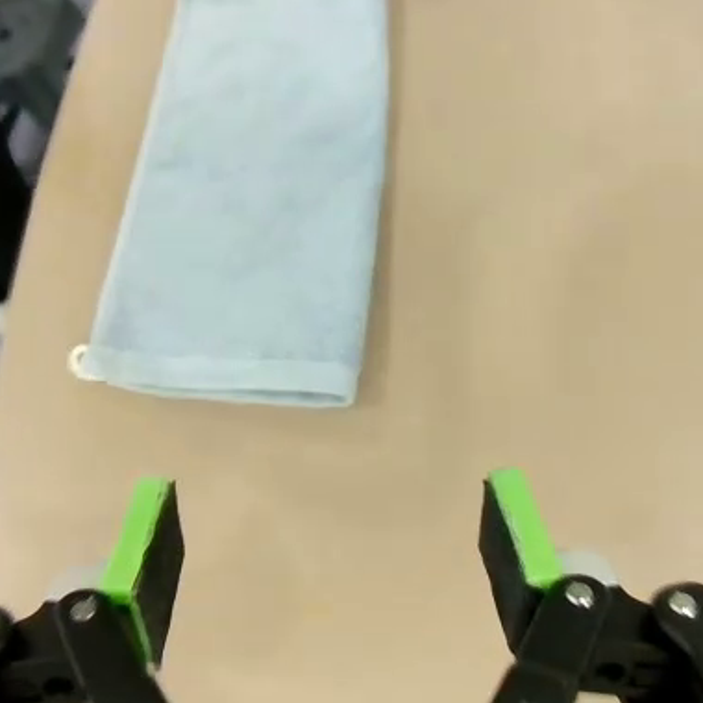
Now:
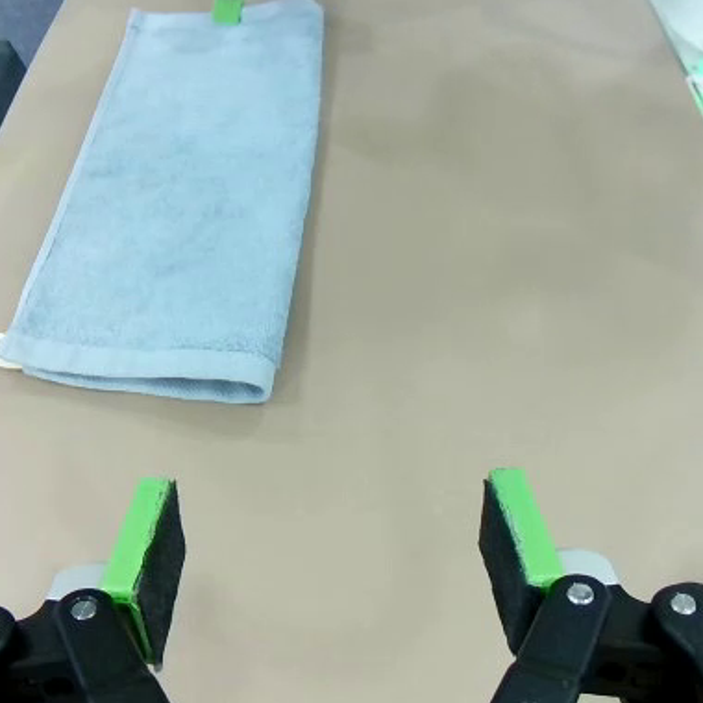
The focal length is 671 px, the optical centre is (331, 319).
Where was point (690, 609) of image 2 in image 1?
on the gripper
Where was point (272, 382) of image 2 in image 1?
[355, 387]
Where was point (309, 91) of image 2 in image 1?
[375, 58]
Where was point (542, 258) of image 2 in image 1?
[626, 237]
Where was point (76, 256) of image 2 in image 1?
[150, 259]
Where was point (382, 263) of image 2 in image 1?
[461, 251]
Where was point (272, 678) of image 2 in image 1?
[366, 674]
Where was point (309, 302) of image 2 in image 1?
[390, 298]
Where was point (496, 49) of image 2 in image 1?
out of view
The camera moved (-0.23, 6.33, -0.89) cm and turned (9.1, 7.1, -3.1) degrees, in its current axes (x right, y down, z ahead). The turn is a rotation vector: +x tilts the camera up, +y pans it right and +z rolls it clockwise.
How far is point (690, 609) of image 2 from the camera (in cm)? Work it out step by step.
Same point in image 1: it moves with the camera, so can't triangulate
Depth ≈ 8.8 cm
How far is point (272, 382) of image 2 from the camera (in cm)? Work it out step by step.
Same point in image 1: (355, 387)
Lens distortion: small
Without the rotation = (355, 387) rotated by (-9.1, -7.1, 3.1) degrees = (264, 497)
Parallax in y = 497 - 382 = 115 px
Pixels from centre = 497 - 319 = 178 px
Depth = (focal length · move down - pixels from centre · move ahead) / parallax = (671 · 6.33 - 178 · (-0.89)) / 115 = (4247.43 - (-158.42)) / 115 = 4405.85 / 115 = 38.3 cm
